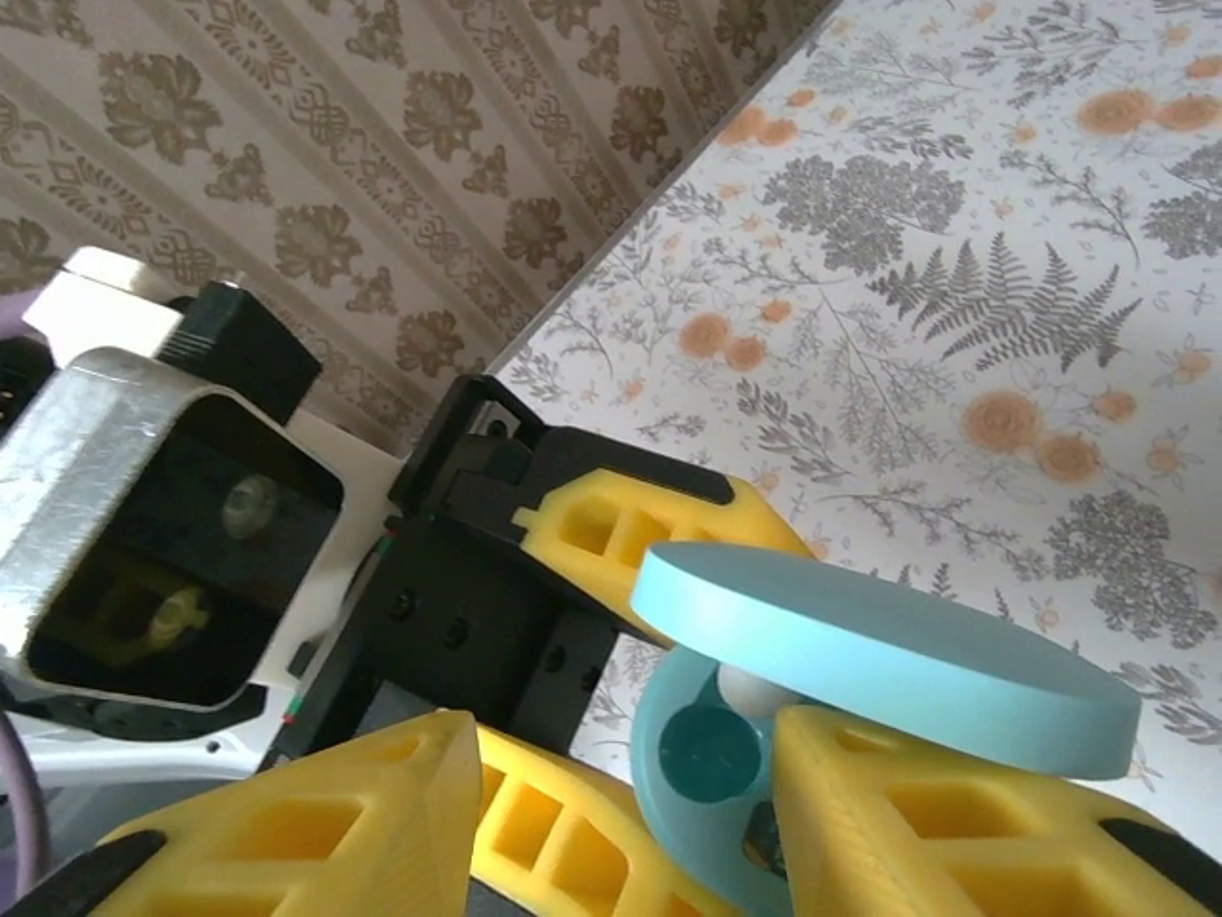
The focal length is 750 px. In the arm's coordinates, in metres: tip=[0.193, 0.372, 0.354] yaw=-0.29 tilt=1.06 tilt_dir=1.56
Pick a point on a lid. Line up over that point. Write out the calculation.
Lid: pixel (909, 660)
Where the gripper would land: (660, 755)
Offset right in the image ≈ 0.038 m
Offset up in the image ≈ 0.000 m
Image right, in the arm's axes = (cos(yaw), sin(yaw)) = (cos(-0.29), sin(-0.29)) = (0.958, -0.286)
Image up, in the arm's axes = (-sin(yaw), cos(yaw)) = (0.286, 0.958)
Move = offset right × image right + offset up × image up = 0.038 × (0.958, -0.286) + 0.000 × (0.286, 0.958) = (0.036, -0.011) m
Target = tip + move = (0.193, 0.372) + (0.036, -0.011) = (0.229, 0.361) m
Distance to move = √(0.036² + (-0.011)²) = 0.038 m
Already lined up (within 0.02 m)? 0.038 ≥ 0.02, so no
